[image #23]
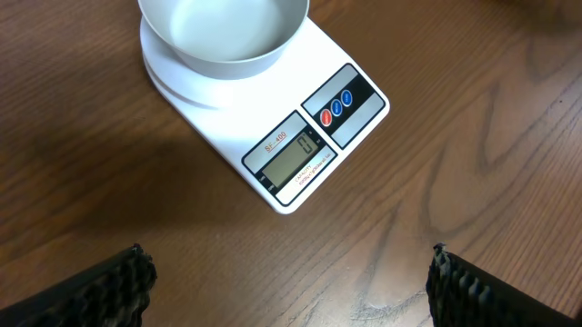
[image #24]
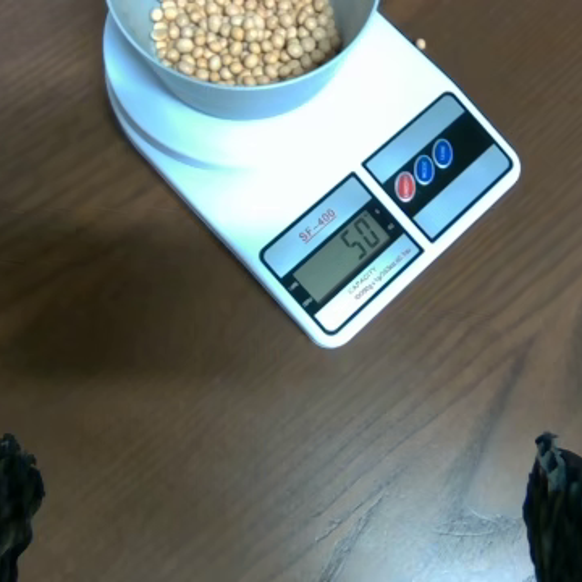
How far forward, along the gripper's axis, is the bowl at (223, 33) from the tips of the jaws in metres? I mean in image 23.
0.200 m.
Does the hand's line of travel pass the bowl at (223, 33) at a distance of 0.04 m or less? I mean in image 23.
No.
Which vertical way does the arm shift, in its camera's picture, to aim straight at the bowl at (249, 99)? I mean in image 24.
Up.
